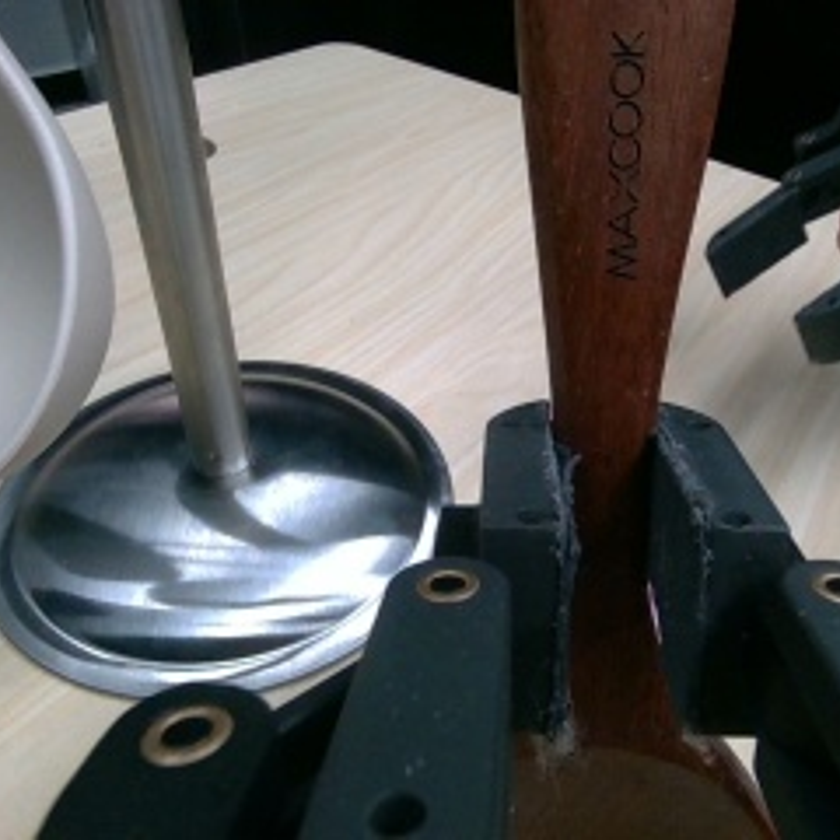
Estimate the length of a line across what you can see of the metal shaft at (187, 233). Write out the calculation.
True span ≈ 1.6 cm
Edges: (146, 241), (215, 228)
Span in the image = √((215 - 146)² + (241 - 228)²) = 70 px
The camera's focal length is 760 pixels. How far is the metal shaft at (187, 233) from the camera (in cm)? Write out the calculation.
Distance from the camera = focal length × true span / span in the image = 760 × 1.6 / 70 = 17.4 cm
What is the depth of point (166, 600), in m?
0.225
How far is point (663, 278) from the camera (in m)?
0.088
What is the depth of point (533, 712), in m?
0.079
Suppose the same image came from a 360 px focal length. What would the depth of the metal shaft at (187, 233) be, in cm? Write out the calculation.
Distance from the camera = focal length × true span / span in the image = 360 × 1.6 / 70 = 8.2 cm
